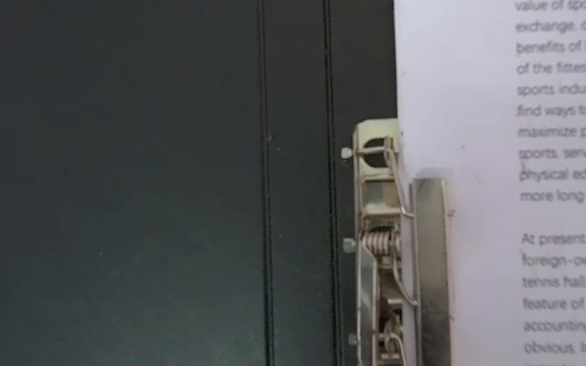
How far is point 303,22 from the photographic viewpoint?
0.446 ft

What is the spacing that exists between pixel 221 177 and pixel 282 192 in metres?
0.019

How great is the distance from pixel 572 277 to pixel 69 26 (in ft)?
0.542

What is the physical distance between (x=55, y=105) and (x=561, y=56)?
0.152 metres

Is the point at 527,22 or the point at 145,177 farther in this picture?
the point at 145,177

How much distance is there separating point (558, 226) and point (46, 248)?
0.495ft

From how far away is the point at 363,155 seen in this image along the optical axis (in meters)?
0.130

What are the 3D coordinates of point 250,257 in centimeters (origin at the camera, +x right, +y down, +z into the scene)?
(-1.1, 2.0, 13.7)

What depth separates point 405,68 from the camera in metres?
0.129

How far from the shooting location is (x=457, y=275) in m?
0.127

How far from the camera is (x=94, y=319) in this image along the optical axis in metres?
0.147

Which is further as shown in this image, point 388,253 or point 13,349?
point 13,349

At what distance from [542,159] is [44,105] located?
150mm

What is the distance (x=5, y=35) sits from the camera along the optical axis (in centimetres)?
15.5

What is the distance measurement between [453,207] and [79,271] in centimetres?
11.2

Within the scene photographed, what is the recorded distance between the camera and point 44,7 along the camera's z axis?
15.2cm

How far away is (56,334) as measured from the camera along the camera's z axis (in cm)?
14.9

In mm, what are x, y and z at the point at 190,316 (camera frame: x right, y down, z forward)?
(-28, 36, 141)

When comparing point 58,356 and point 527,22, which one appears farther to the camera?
point 58,356

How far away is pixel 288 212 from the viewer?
13.5cm

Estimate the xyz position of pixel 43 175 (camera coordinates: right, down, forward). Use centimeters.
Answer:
(-7.4, -0.3, 15.1)
